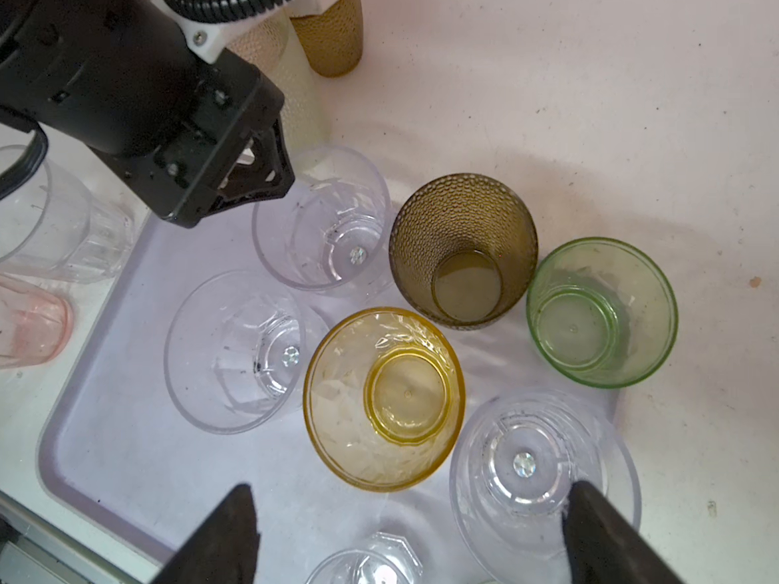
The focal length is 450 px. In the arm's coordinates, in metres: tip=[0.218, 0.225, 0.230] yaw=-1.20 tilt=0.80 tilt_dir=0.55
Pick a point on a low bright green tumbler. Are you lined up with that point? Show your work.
Low bright green tumbler: pixel (600, 294)
Where the gripper would land, going straight down: (445, 453)
Error right in the picture ≈ 0.099 m
Error up in the picture ≈ 0.086 m
Picture right, in the arm's axes = (cos(yaw), sin(yaw)) = (cos(-1.20), sin(-1.20)) = (0.362, -0.932)
Picture up, in the arm's axes = (-sin(yaw), cos(yaw)) = (0.932, 0.362)
Move = error right * picture right + error up * picture up = 0.099 * (0.362, -0.932) + 0.086 * (0.932, 0.362) = (0.116, -0.061) m
Target = tip + move = (0.218, 0.225) + (0.116, -0.061) = (0.334, 0.164) m
Distance to move = sqrt(0.116^2 + (-0.061)^2) = 0.131 m
Lined up (within 0.02 m)? 0.131 >= 0.02, so no
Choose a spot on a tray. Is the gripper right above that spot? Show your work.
Tray: pixel (144, 471)
Where the gripper would land, going straight down: (445, 453)
Error right in the picture ≈ -0.228 m
Error up in the picture ≈ -0.021 m
Picture right, in the arm's axes = (cos(yaw), sin(yaw)) = (cos(-1.20), sin(-1.20)) = (0.362, -0.932)
Picture up, in the arm's axes = (-sin(yaw), cos(yaw)) = (0.932, 0.362)
Move = error right * picture right + error up * picture up = -0.228 * (0.362, -0.932) + (-0.021) * (0.932, 0.362) = (-0.102, 0.205) m
Target = tip + move = (0.218, 0.225) + (-0.102, 0.205) = (0.116, 0.430) m
Distance to move = sqrt((-0.102)^2 + 0.205^2) = 0.229 m
Lined up (within 0.02 m)? 0.229 >= 0.02, so no
